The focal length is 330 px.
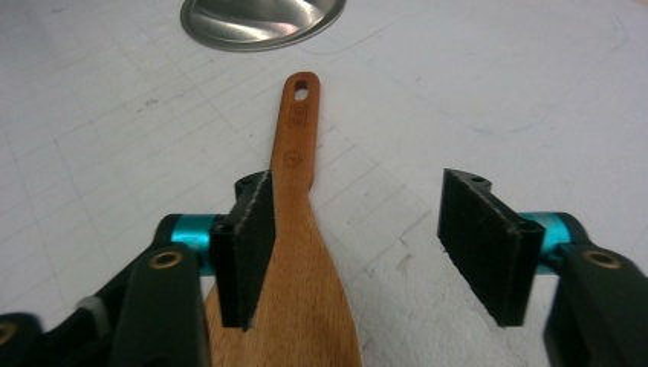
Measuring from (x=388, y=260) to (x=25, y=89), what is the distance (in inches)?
11.51

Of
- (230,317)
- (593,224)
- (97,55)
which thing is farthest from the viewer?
(97,55)

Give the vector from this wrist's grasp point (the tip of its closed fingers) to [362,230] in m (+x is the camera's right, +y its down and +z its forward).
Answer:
(0.011, 0.017, 0.055)

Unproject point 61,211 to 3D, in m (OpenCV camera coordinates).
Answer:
(-0.147, 0.016, 0.185)

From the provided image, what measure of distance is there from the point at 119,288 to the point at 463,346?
0.130 m

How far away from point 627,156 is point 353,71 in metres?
0.169

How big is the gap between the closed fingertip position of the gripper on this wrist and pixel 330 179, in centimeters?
7.4

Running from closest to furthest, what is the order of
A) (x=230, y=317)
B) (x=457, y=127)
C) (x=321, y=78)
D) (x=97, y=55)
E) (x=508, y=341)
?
(x=230, y=317) < (x=508, y=341) < (x=457, y=127) < (x=321, y=78) < (x=97, y=55)

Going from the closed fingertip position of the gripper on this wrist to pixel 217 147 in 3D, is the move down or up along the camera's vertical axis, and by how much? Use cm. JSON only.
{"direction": "up", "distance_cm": 2.8}

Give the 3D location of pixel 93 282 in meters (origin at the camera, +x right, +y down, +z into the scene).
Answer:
(-0.112, 0.048, 0.161)

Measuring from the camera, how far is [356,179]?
0.184 meters

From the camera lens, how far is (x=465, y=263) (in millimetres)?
88

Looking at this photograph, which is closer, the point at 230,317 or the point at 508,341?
the point at 230,317

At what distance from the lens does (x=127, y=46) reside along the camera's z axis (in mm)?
273

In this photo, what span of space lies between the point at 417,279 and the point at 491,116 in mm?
116

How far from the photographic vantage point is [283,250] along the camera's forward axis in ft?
0.517

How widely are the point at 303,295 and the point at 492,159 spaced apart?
12.8cm

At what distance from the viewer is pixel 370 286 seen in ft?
0.497

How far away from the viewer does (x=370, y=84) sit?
0.745 ft

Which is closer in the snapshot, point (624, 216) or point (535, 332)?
point (535, 332)

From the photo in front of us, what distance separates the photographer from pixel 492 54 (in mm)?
237

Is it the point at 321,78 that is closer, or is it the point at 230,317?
the point at 230,317

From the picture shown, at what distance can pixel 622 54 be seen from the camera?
228mm

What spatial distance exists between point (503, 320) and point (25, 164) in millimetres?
267

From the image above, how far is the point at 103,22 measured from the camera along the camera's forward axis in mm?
298

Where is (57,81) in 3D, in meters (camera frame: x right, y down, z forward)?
(-0.204, -0.077, 0.252)

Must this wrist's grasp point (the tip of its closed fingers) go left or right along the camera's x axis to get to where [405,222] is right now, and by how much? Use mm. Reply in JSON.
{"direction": "right", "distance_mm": 33}
